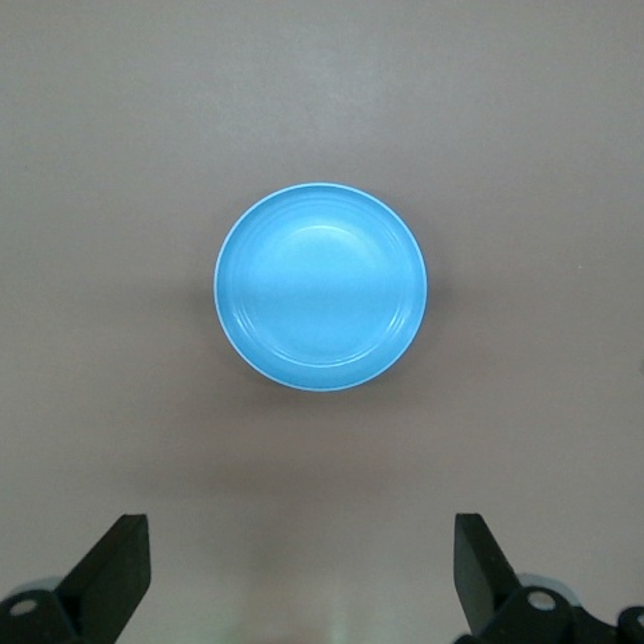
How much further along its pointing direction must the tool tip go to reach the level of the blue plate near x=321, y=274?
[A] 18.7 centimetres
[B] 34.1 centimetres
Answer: B
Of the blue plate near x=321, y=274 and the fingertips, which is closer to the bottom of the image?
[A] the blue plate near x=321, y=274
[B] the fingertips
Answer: B
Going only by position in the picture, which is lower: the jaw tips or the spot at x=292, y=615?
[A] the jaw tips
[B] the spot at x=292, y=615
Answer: B
